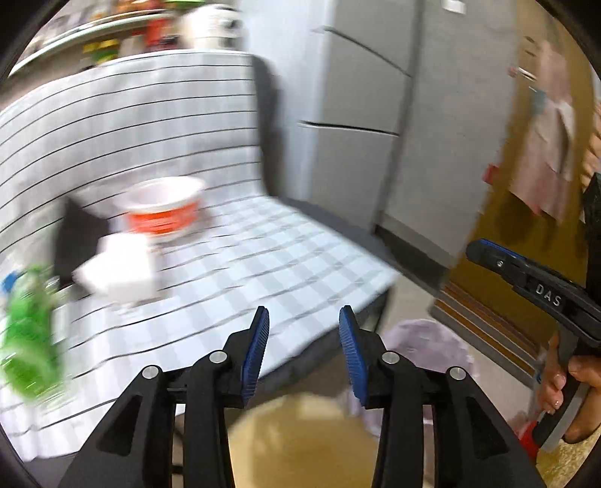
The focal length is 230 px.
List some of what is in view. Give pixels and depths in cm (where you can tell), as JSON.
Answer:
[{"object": "yellow door", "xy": [525, 210]}, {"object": "grey fridge", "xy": [376, 112], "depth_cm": 62.1}, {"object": "white box", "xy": [120, 268], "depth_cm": 19.4}, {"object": "checked tablecloth", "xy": [286, 259], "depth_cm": 30.9}, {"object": "pale plastic-lined bin", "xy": [431, 338], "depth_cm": 48.8}, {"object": "green bottle", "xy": [28, 334]}]

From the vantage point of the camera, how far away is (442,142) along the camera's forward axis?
0.736 meters

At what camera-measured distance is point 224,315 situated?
0.222m

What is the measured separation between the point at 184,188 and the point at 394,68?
0.756 metres

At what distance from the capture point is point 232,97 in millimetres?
372

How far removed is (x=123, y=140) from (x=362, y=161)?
0.683 meters

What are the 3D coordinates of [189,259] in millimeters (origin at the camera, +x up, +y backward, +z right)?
(-5, -289, -154)

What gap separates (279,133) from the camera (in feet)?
1.966

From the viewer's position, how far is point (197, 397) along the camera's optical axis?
54 millimetres

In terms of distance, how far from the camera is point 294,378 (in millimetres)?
201

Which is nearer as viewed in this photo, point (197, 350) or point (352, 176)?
point (197, 350)

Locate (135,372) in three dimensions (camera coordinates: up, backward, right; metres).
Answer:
(-0.101, -0.143, -0.145)

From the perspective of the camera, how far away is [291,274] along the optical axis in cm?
28.4

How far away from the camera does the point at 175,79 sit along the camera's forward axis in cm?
28.7

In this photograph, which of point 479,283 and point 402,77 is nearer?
point 402,77

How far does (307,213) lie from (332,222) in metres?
0.054

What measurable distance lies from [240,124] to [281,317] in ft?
1.277

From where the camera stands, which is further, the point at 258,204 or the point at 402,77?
the point at 402,77
